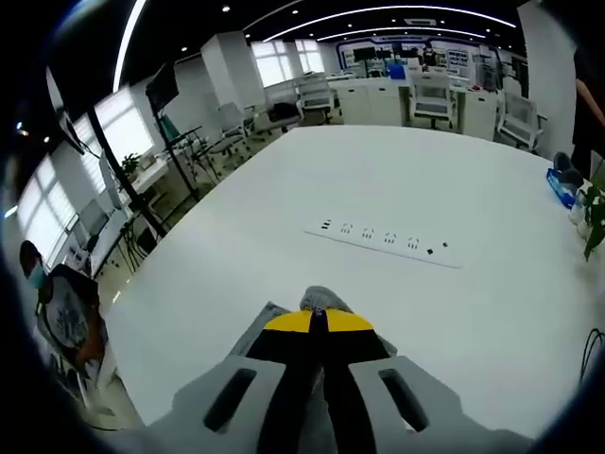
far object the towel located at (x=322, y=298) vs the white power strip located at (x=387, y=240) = white power strip
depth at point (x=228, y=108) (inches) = 107.2
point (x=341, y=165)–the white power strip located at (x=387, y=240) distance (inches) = 12.0
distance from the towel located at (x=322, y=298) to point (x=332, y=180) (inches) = 16.7
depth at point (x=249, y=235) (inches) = 17.1
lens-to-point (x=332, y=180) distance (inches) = 20.3
